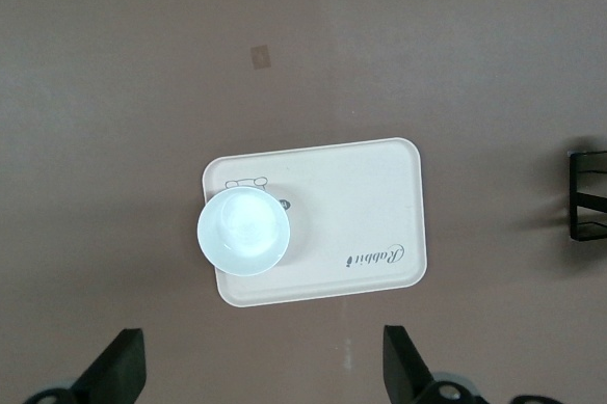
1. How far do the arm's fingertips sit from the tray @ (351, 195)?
42.6cm.
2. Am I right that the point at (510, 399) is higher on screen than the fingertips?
No.
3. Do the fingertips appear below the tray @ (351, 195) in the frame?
Yes.
